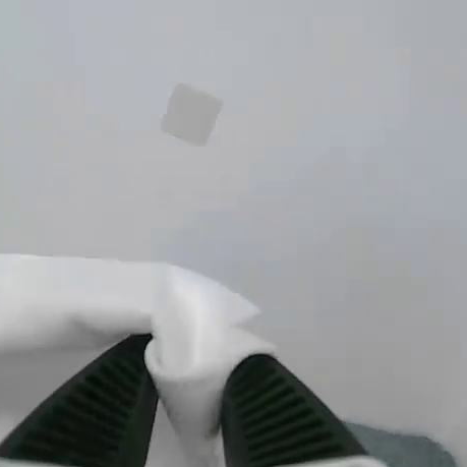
[request] the small square plate broader than 2.9 cm
Answer yes or no.
[reply] yes
[request] distance camera the small square plate
Tell me briefly.
[reply] Estimated at 54 cm.
